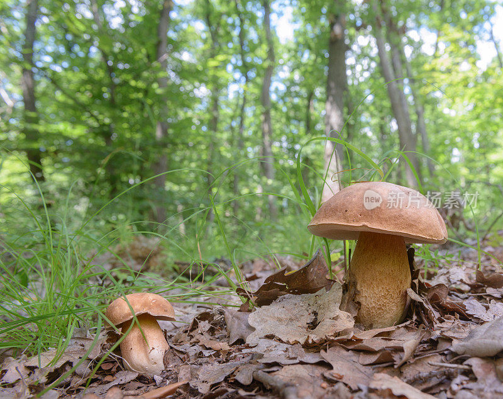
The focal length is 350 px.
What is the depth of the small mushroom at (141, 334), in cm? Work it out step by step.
Edges: (140, 292), (140, 372)
True span ≈ 7.0 cm
Span in the image = 372 − 292 = 80 px
Distance from the camera = focal length × true span ÷ span in the image = 350 × 7.0 ÷ 80 = 30.6 cm
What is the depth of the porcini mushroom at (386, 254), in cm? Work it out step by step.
Edges: (339, 190), (401, 320)
True span ≈ 12.2 cm
Span in the image = √((401 − 339)² + (320 − 190)²) = 144 px
Distance from the camera = focal length × true span ÷ span in the image = 350 × 12.2 ÷ 144 = 29.7 cm
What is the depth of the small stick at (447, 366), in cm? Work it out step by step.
Edges: (428, 363), (471, 367)
True span ≈ 2.8 cm
Span in the image = √((471 − 428)² + (367 − 363)²) = 43 px
Distance from the camera = focal length × true span ÷ span in the image = 350 × 2.8 ÷ 43 = 22.8 cm
